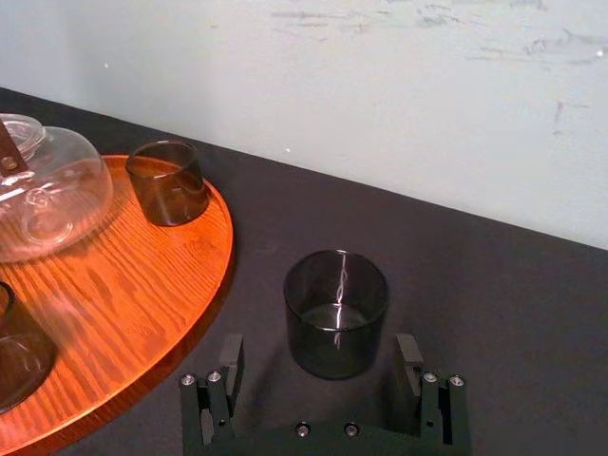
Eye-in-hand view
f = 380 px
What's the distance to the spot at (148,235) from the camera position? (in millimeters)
360
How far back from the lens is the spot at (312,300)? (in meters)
0.281
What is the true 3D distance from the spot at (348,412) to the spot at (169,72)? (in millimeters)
453
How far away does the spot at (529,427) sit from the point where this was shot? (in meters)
0.222
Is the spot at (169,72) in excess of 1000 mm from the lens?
no
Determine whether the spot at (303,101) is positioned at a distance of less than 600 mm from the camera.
yes
